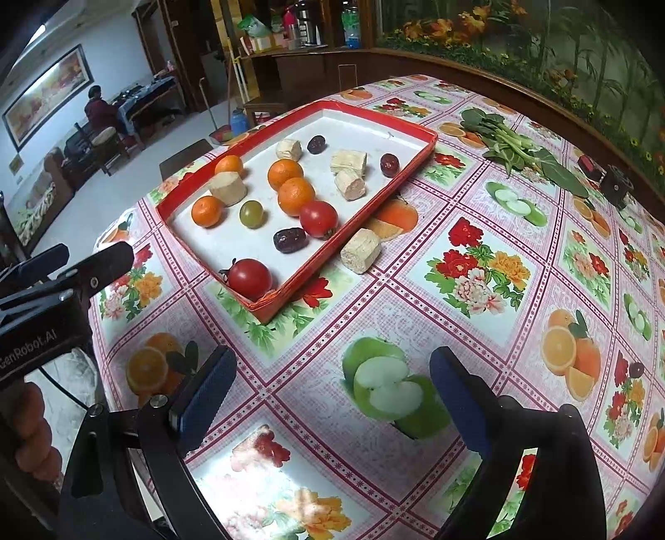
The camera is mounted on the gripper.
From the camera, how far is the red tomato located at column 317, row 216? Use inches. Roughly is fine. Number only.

8

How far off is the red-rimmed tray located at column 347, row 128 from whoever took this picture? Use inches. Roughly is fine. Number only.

13

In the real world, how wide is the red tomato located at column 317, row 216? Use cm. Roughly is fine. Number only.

3

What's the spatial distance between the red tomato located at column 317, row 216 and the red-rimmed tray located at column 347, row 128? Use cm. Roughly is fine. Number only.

21

